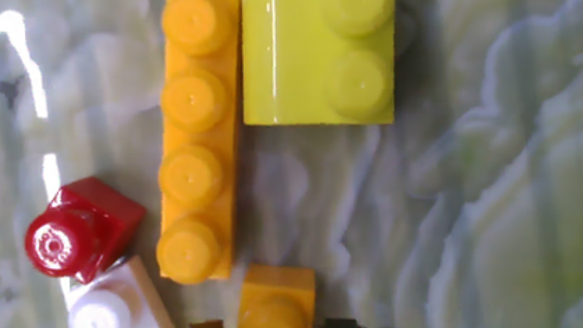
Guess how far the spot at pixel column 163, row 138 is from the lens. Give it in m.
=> 0.291 m
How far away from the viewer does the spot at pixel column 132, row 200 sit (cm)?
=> 29.1 cm
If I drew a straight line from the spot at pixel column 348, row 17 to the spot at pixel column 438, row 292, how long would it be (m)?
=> 0.139 m
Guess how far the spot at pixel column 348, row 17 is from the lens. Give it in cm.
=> 23.0 cm
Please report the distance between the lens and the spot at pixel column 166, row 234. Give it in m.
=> 0.256 m
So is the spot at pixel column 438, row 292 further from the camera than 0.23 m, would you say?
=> yes
